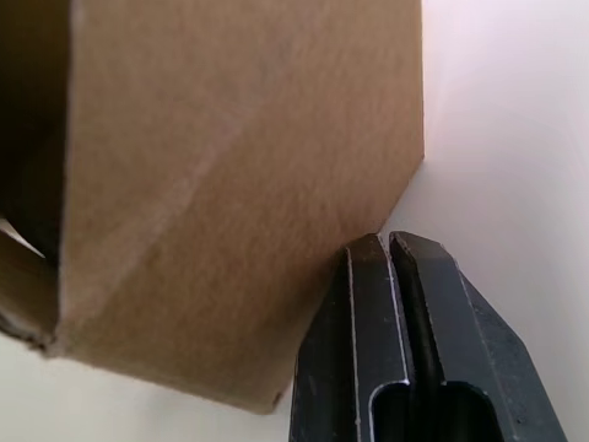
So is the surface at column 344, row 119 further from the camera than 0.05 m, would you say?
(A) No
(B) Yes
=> (B) Yes
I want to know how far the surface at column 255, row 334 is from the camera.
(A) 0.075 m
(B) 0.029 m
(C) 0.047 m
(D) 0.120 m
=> (A) 0.075 m
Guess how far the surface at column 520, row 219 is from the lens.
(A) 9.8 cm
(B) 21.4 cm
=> (A) 9.8 cm
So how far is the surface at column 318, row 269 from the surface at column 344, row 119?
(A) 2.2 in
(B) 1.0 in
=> (B) 1.0 in
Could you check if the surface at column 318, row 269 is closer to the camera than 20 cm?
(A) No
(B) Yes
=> (B) Yes
